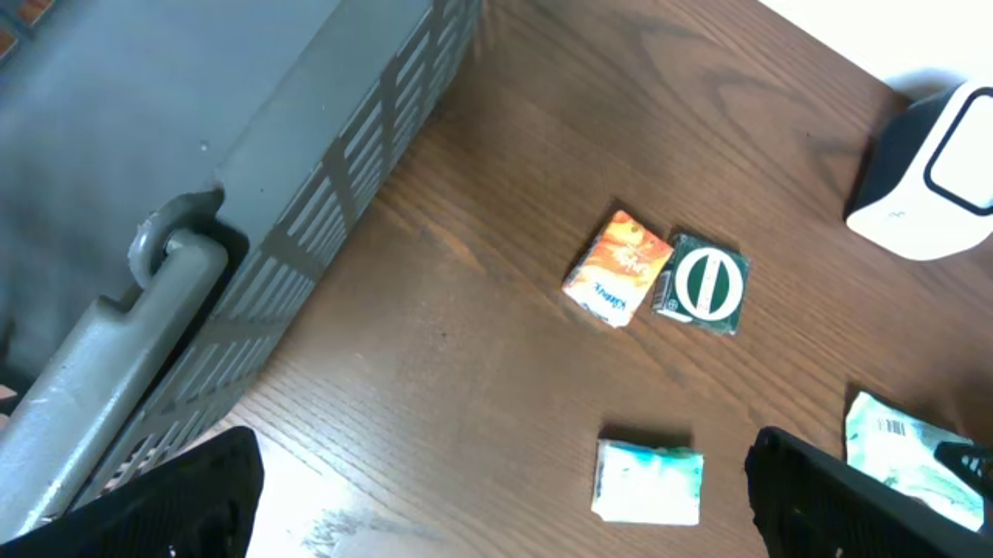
If this photo were flipped horizontally, which side would the grey basket at (x=346, y=72) be on, right or left?
=> Right.
If you had to point to where the grey basket at (x=346, y=72) isn't, would you point right or left of centre?
=> Right.
